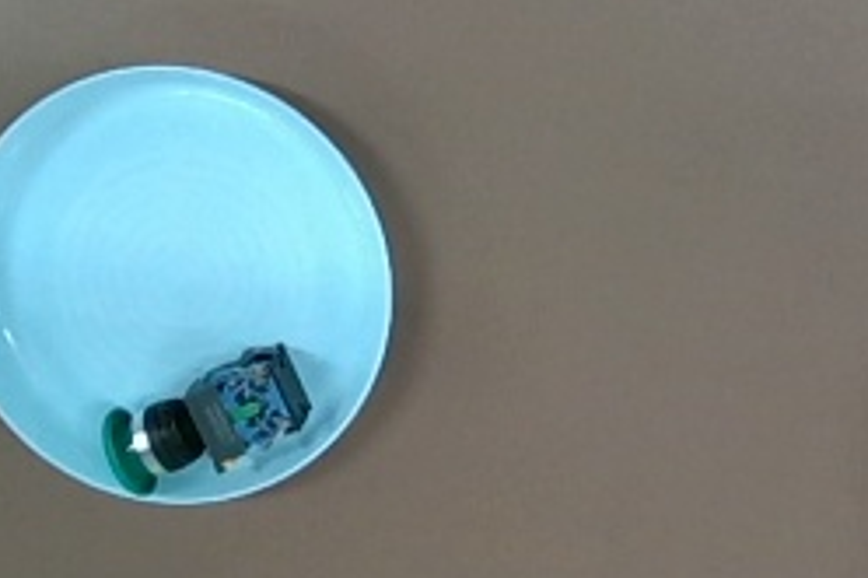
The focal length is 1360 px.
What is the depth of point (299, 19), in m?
0.561
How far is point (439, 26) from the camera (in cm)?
55.9
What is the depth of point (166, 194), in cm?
57.0
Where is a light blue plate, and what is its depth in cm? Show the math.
Position in the image: (159, 222)
Edges: (171, 68), (171, 502)
Size in pixels = 502 − 68 = 434 px
Physical size ≈ 18.1 cm
Depth = focal length × physical size ÷ size in pixels = 1360 × 18.1 ÷ 434 = 56.7 cm
